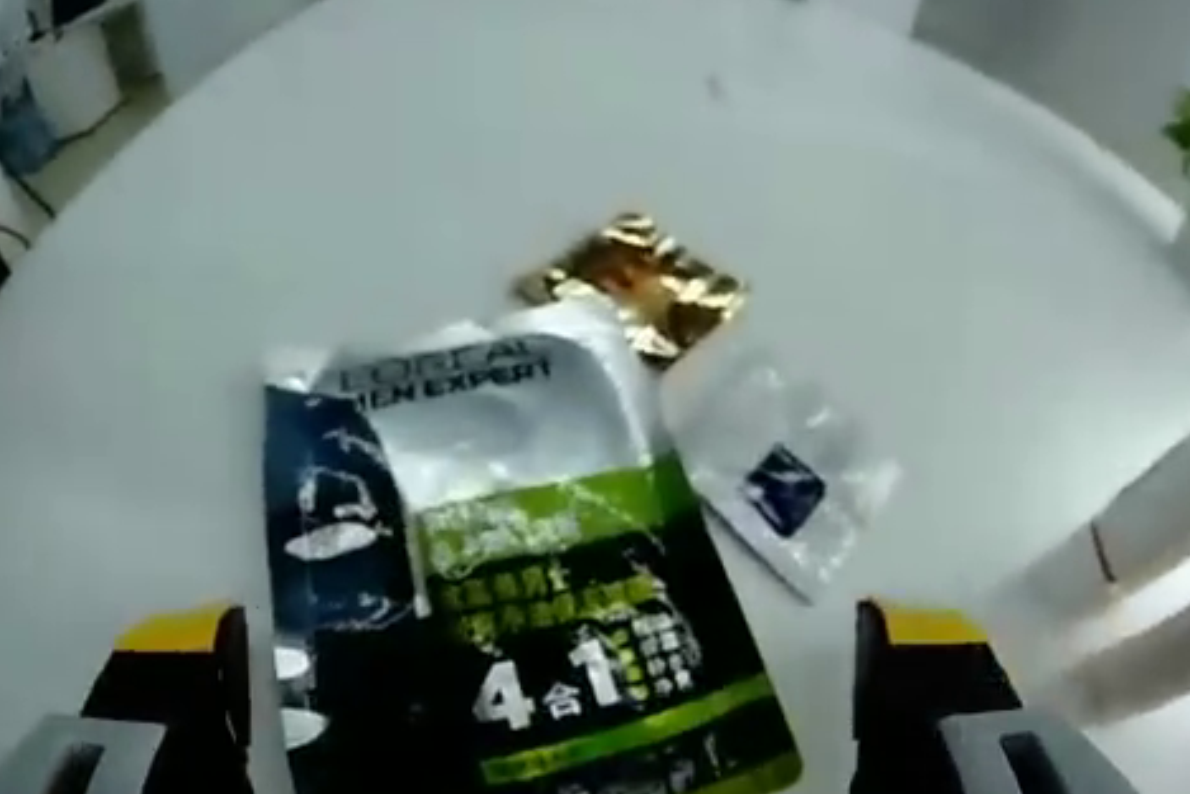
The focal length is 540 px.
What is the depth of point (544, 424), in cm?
15.4
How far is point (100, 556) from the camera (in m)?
0.121
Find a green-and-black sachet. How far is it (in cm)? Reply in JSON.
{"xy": [506, 605], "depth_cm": 12.2}
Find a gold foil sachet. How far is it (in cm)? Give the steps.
Position in the image: (633, 277)
Endpoints: (566, 250), (720, 324)
Size in pixels = sqrt((720 - 566)**2 + (324 - 250)**2) = 171 px
Physical size ~ 6.4 cm
Distance from the camera = focal length * physical size / size in pixels = 540 * 6.4 / 171 = 20.2 cm
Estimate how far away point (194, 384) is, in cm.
16.2
